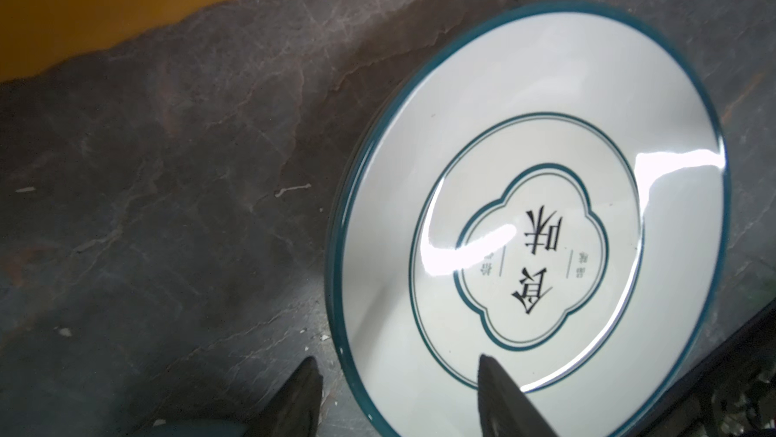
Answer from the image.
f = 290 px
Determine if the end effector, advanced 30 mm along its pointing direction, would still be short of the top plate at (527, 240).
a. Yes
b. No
a
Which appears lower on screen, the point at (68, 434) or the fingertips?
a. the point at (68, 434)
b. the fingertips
a
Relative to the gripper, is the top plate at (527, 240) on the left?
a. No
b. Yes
a
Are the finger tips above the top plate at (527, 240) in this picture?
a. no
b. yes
a
